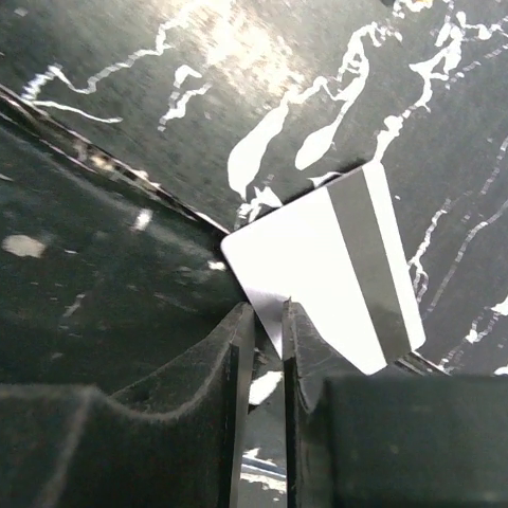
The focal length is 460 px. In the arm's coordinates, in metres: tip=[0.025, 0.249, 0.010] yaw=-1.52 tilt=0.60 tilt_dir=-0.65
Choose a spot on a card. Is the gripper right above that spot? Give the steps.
Card: at (315, 254)
Where the gripper would land: (265, 313)
Error right in the picture ~ 0.016 m
Error up in the picture ~ 0.018 m
Picture right, in the arm's axes = (cos(yaw), sin(yaw)) = (cos(-1.52), sin(-1.52)) = (0.051, -0.999)
Picture up, in the arm's axes = (-sin(yaw), cos(yaw)) = (0.999, 0.051)
Move = error right * picture right + error up * picture up = 0.016 * (0.051, -0.999) + 0.018 * (0.999, 0.051) = (0.019, -0.015) m
New position = tip + move = (0.025, 0.249) + (0.019, -0.015) = (0.044, 0.234) m
Distance to move = sqrt(0.019**2 + (-0.015)**2) = 0.024 m
Lined up (within 0.02 m)? 0.024 >= 0.02, so no
